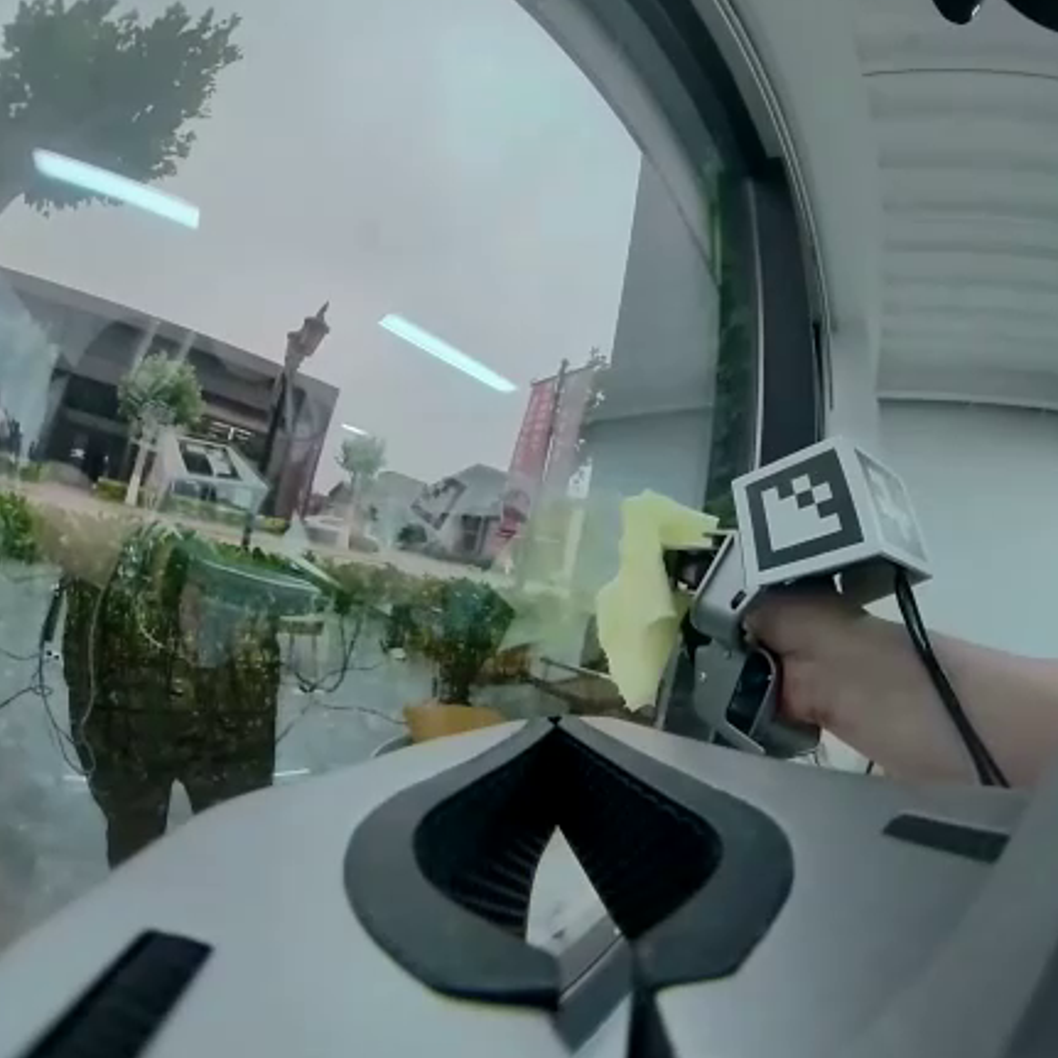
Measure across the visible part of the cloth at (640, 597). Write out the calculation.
True size ≈ 15.5 cm
Edges: (611, 679), (675, 502)
Apparent size = √((675 - 611)² + (679 - 502)²) = 188 px
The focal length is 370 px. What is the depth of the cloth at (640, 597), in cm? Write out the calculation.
Distance = focal length × true size / apparent size = 370 × 15.5 / 188 = 30.5 cm
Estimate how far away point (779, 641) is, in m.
0.17
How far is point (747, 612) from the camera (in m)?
0.18
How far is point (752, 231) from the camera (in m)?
0.78
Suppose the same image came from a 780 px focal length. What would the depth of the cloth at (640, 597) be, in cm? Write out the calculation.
Distance = focal length × true size / apparent size = 780 × 15.5 / 188 = 64.3 cm
